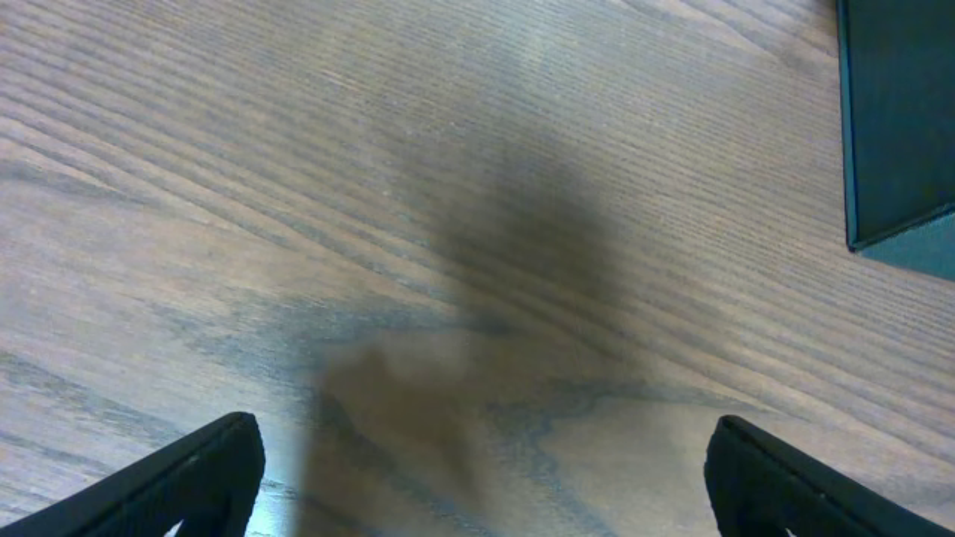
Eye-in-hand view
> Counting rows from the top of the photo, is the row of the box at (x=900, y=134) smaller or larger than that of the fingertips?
smaller
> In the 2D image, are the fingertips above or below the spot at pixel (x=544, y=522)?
above
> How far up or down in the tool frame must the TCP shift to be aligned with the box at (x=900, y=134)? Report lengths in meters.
up 0.033
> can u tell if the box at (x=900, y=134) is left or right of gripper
right
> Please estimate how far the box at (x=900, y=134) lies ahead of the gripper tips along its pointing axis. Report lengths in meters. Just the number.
0.146
